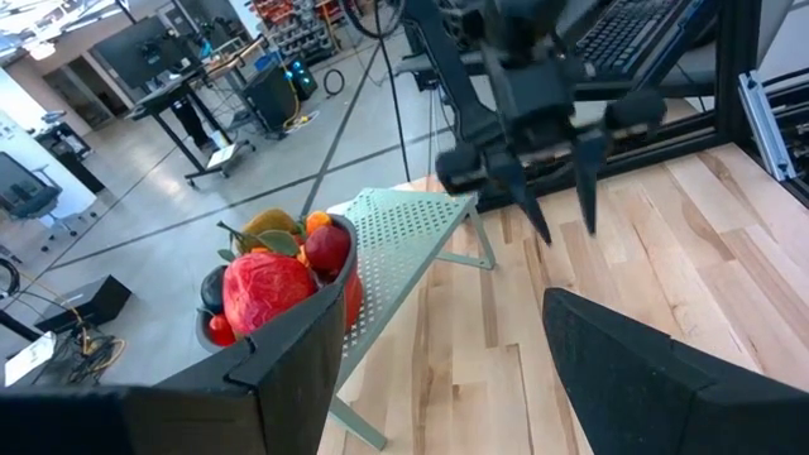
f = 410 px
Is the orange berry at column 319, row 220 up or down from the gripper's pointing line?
down
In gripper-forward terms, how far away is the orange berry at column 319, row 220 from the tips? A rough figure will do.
353 millimetres
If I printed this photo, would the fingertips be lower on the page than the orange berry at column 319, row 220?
yes
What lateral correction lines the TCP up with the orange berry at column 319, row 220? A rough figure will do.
114 millimetres left
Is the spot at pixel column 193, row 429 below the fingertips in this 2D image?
yes
